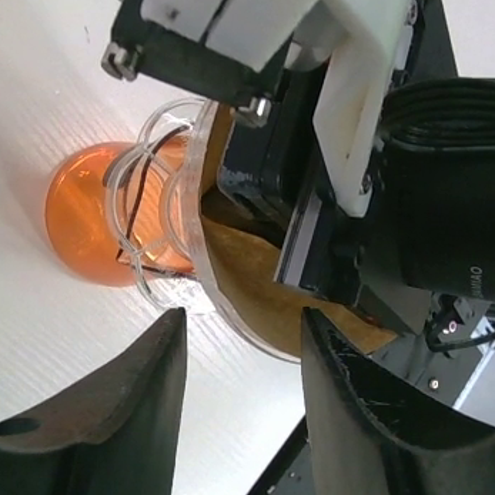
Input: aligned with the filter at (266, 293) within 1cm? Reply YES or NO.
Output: NO
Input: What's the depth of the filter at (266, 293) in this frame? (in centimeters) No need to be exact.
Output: Approximately 18cm
